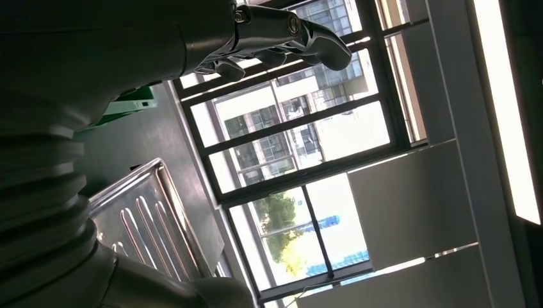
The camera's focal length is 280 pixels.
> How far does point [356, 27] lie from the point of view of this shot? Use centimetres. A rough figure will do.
Roughly 251 centimetres from the viewpoint.
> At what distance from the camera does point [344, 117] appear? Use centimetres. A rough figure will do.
Approximately 271 centimetres.
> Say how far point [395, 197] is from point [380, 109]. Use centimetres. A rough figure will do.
My estimate is 86 centimetres.
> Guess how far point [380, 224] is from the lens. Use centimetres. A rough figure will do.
I'd estimate 273 centimetres.
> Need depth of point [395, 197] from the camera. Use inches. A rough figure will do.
Around 105 inches.
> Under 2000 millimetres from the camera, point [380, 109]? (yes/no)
No
